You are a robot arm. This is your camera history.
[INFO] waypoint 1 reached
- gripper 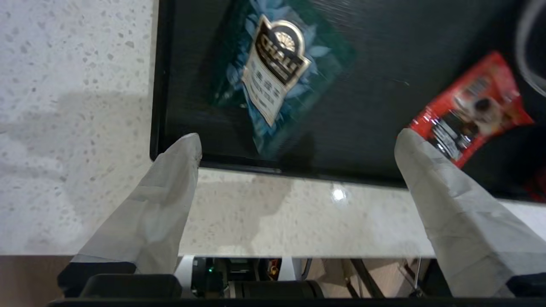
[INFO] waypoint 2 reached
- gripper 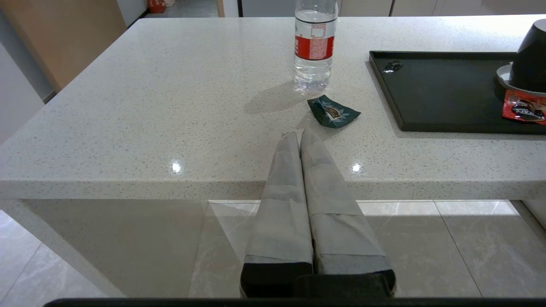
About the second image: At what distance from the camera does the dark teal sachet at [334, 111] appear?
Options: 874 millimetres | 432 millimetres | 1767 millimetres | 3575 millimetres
432 millimetres
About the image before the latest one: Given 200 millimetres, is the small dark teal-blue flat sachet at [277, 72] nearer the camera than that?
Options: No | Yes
Yes
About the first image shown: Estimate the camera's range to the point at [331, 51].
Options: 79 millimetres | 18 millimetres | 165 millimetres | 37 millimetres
165 millimetres
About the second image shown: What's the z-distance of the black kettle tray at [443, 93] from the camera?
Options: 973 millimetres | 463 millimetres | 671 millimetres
463 millimetres
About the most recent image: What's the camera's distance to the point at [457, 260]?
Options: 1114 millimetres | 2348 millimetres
1114 millimetres
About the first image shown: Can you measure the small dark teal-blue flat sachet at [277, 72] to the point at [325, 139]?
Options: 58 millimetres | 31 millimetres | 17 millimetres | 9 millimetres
58 millimetres
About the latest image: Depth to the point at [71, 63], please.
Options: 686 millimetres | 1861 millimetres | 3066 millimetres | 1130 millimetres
1861 millimetres
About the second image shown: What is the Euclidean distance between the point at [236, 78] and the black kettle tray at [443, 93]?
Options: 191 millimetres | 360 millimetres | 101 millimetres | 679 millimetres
360 millimetres
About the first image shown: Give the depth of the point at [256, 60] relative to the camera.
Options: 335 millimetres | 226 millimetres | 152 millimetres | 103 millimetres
152 millimetres
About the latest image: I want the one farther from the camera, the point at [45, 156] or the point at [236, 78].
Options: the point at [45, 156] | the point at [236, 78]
the point at [236, 78]
